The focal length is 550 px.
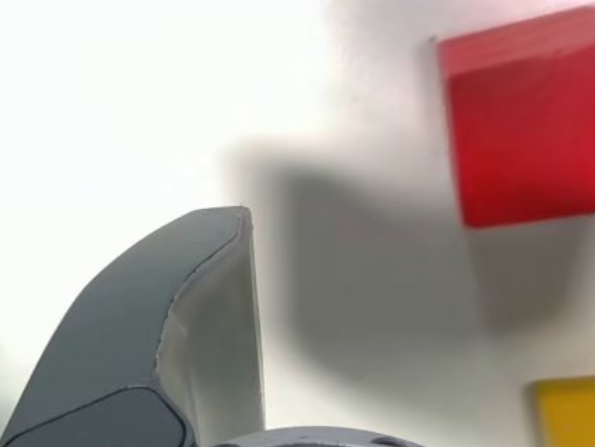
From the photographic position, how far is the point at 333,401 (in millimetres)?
234

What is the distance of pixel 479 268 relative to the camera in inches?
7.60

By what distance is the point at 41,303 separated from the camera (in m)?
0.237

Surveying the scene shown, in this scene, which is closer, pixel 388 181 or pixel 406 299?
pixel 388 181

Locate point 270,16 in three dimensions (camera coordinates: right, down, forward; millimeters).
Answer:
(-8, -61, 165)

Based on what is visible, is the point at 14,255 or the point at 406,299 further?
the point at 14,255

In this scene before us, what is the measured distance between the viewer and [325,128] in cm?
17.9

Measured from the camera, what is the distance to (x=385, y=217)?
0.622ft

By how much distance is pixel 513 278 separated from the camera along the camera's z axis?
0.193m

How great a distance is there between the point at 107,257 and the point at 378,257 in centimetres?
10.9

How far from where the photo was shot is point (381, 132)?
6.94 inches

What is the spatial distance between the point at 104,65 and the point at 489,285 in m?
0.151

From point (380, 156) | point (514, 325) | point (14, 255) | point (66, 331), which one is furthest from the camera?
point (14, 255)

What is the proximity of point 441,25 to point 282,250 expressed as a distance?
3.54 inches

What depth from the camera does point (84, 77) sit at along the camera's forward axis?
0.183 m

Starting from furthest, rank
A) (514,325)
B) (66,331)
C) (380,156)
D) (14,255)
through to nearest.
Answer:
1. (14,255)
2. (514,325)
3. (380,156)
4. (66,331)

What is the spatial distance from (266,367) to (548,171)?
14.3 cm

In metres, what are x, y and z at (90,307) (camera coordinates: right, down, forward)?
(-0.034, 0.014, 0.087)

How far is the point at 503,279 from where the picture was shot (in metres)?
0.193

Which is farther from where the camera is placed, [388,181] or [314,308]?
[314,308]

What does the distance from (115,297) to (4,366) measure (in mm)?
220

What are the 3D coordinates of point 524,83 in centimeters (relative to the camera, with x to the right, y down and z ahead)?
(4.8, -3.0, 12.4)
